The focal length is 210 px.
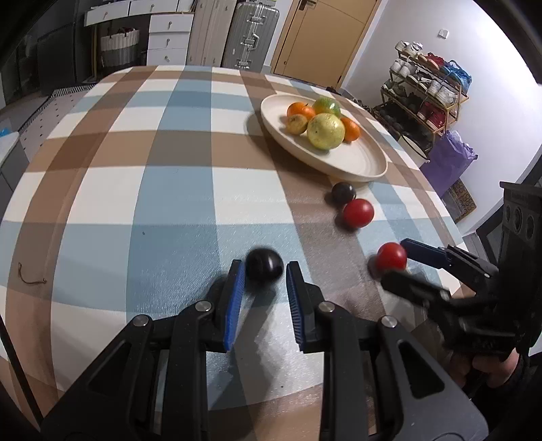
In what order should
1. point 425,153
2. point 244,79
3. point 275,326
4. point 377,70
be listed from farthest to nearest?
point 377,70 → point 425,153 → point 244,79 → point 275,326

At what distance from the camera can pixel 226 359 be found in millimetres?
115

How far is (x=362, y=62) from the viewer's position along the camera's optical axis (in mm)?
2343

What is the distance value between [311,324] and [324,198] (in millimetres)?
192

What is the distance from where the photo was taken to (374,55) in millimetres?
2080

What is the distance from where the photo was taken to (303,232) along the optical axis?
7.98 inches

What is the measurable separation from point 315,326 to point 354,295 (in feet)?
0.42

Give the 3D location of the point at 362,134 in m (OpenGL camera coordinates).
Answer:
(0.196, 0.157, -0.367)

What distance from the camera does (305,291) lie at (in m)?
0.09

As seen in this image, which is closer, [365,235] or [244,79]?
[365,235]

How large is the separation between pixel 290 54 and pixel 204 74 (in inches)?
112.03

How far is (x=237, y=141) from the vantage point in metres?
0.27

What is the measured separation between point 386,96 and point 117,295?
111.84 inches

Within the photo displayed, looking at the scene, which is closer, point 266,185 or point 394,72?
point 266,185

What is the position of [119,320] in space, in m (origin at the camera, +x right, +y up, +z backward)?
(-0.103, -0.076, -0.106)

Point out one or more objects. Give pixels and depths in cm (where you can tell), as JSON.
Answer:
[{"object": "plate", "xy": [359, 171]}, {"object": "small dark plum", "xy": [264, 271], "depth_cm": 13.2}, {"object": "purple bag", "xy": [447, 163]}, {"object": "yellow-green fruit", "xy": [326, 131], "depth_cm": 26.3}, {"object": "shoe rack", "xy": [423, 98], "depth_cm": 134.8}]

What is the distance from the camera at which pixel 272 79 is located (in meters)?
0.50

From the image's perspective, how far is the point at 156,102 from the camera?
0.28m
